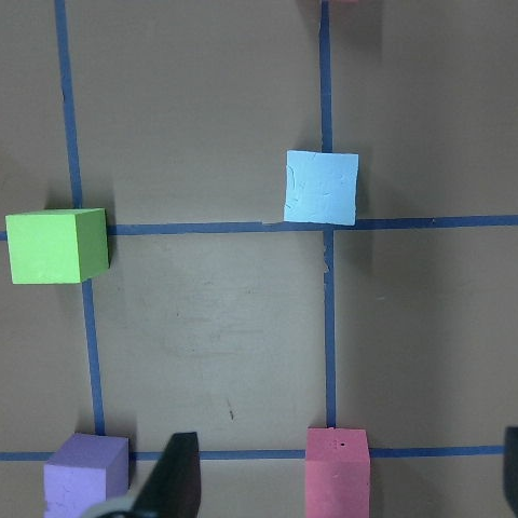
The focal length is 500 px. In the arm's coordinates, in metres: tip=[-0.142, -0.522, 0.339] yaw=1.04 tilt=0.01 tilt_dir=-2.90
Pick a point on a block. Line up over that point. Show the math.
Block: pixel (58, 247)
Spot straight below the gripper: (327, 283)
Gap right in the picture ~ -0.232 m
Gap up in the picture ~ 0.047 m
Picture right, in the arm's axes = (cos(yaw), sin(yaw)) = (cos(1.04), sin(1.04)) = (0.506, 0.862)
Picture up, in the arm's axes = (-sin(yaw), cos(yaw)) = (-0.862, 0.506)
Move = gap right * picture right + gap up * picture up = -0.232 * (0.506, 0.862) + 0.047 * (-0.862, 0.506) = (-0.158, -0.176) m
Goal = tip + move = (-0.142, -0.522) + (-0.158, -0.176) = (-0.300, -0.698) m
Distance to move = sqrt((-0.158)**2 + (-0.176)**2) = 0.237 m
Already lined up (within 0.02 m)? 0.237 >= 0.02, so no
